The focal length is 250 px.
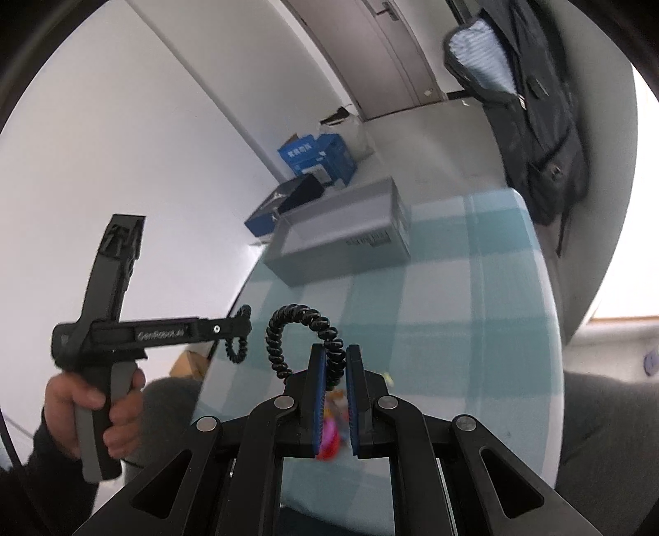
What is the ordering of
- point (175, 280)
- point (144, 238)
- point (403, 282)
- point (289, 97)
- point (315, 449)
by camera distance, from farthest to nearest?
point (289, 97) > point (175, 280) > point (144, 238) > point (403, 282) > point (315, 449)

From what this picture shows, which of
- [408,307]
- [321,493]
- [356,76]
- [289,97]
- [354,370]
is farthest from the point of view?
[356,76]

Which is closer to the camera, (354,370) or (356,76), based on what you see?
(354,370)

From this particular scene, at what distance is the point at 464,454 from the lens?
47 mm

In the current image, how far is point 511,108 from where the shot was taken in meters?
0.25

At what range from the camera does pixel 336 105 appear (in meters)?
1.86

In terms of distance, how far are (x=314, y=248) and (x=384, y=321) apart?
115 mm

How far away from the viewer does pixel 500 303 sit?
0.20 metres

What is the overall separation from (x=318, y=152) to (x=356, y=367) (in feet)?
4.51

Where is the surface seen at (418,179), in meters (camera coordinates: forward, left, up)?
(1.114, -0.394, 0.514)

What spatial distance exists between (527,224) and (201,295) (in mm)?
1117

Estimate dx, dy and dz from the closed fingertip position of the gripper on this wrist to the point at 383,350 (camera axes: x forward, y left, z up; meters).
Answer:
(0.111, -0.044, -0.026)

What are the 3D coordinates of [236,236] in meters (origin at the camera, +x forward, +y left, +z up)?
(1.131, 0.484, 0.234)

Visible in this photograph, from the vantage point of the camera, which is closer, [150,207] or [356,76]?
[150,207]

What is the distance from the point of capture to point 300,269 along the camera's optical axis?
0.33 m

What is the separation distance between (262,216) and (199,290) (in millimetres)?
427

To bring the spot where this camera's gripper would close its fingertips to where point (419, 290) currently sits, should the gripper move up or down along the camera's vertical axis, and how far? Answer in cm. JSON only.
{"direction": "up", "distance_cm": 3.2}

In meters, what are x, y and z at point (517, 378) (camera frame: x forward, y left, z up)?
(0.155, -0.143, -0.074)

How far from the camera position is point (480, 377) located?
175 mm

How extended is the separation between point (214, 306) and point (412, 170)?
46.61 inches

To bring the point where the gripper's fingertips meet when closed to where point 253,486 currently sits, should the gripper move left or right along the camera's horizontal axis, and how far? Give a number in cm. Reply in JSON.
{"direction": "left", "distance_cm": 1.9}

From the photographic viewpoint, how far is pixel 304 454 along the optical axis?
0.202 feet

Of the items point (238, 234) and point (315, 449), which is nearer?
point (315, 449)

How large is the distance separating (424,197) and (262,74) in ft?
4.41

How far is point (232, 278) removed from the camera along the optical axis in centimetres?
111.6

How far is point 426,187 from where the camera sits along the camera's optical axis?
104.9cm

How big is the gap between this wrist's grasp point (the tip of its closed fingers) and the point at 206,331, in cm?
10.7
